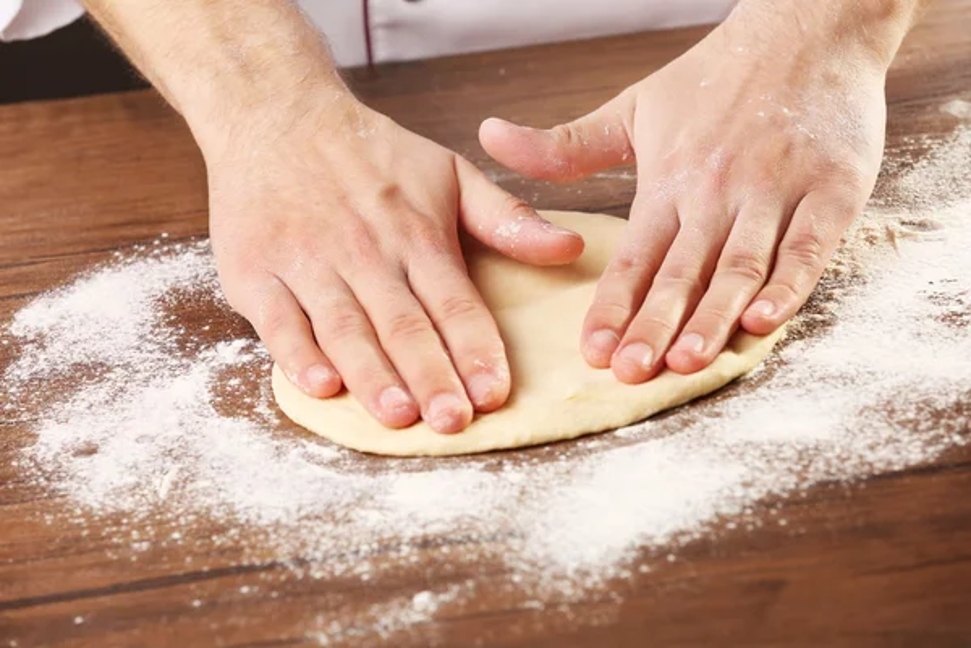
What would a ruler say the dough seen at (534, 363) is, lengthwise?
About 235 mm
Tell me the distance from the camera to the dough seen at (534, 363).
About 810 mm
